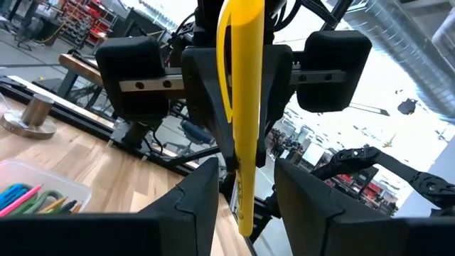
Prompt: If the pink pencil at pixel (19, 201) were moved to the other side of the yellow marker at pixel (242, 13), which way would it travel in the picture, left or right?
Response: Right.

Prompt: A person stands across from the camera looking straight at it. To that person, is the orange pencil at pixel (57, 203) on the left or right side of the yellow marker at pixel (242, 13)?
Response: Right.

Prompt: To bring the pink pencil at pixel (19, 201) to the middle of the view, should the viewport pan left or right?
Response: Left.

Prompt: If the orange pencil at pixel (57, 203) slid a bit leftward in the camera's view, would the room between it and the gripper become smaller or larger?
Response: Larger.

